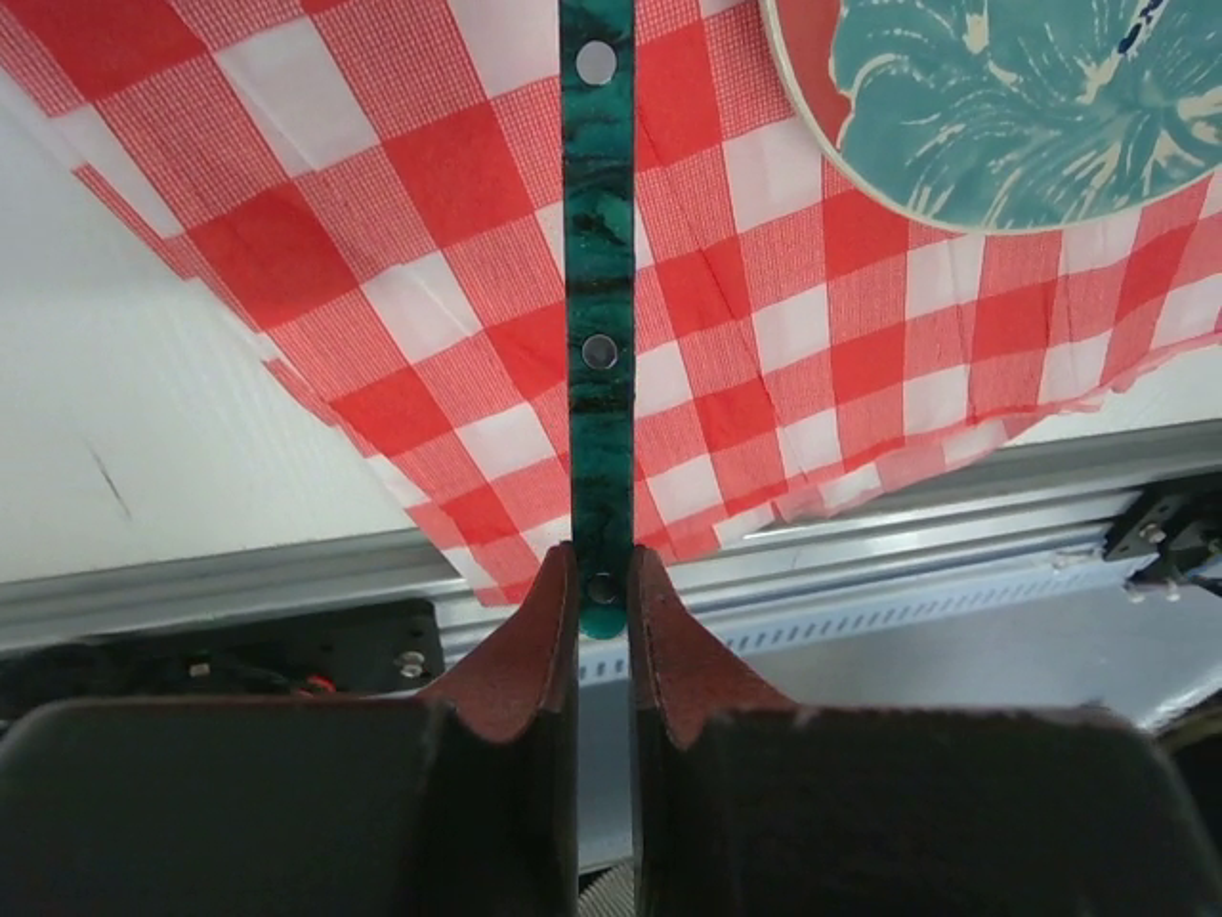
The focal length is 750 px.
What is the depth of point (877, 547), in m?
0.406
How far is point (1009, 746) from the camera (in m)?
0.032
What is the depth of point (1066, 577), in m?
0.494
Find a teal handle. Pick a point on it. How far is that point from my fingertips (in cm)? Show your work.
Where the fingertips would meet: pixel (585, 574), depth ~ 14.9 cm
Teal handle: pixel (596, 113), depth ~ 10.8 cm
Ahead = object depth - fingertip depth = 10.8 - 14.9 = -4.1 cm
Right of the fingertips ~ 0.2 cm
Down from the fingertips ~ -7.2 cm
Straight-line distance = sqrt(ahead**2 + right**2 + down**2) = sqrt((-4.1)**2 + 0.2**2 + (-7.2)**2) = 8.3 cm
